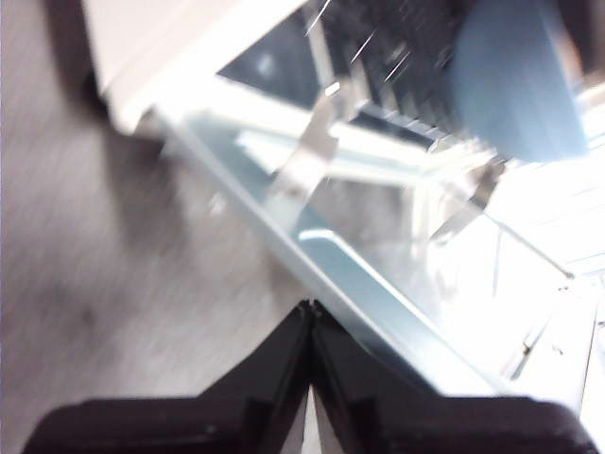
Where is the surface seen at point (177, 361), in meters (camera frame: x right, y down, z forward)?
(-0.058, 0.059, 0.190)

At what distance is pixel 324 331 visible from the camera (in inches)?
4.18

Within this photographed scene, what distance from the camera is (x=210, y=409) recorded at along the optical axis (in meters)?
0.055

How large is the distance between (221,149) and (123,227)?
7.2 cm

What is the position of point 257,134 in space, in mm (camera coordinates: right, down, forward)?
(-25, -44, 203)

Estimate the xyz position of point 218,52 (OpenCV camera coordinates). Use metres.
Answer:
(-0.027, -0.053, 0.130)

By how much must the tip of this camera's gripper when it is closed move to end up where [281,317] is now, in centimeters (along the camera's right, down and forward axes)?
(-1.8, 2.3, 12.8)

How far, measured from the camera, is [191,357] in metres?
0.195

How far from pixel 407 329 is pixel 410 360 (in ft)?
0.042

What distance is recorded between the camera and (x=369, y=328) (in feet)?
0.364

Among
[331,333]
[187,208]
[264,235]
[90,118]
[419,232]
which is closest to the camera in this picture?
[331,333]

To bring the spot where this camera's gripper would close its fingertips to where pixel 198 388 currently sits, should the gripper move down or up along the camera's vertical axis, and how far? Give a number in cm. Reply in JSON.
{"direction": "down", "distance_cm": 4.3}

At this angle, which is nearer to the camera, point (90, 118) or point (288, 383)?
point (288, 383)

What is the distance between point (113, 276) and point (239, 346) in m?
0.073

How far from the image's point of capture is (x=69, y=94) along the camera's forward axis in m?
0.190

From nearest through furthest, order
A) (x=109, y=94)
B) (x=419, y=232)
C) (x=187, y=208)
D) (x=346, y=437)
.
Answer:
1. (x=346, y=437)
2. (x=109, y=94)
3. (x=187, y=208)
4. (x=419, y=232)

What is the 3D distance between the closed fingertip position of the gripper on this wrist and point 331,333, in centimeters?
1.9

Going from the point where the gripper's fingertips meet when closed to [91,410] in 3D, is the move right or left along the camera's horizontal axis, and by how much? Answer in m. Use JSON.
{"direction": "left", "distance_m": 0.029}

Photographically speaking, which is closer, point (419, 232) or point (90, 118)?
point (90, 118)

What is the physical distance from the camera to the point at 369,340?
4.40 inches

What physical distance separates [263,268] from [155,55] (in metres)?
0.143

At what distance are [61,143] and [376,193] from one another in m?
0.272

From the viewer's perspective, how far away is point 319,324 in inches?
4.35

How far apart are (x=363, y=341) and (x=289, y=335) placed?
2.2 centimetres

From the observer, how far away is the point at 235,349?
8.55 inches

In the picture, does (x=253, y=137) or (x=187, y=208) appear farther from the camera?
(x=187, y=208)

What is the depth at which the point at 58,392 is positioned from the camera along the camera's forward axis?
0.492 feet
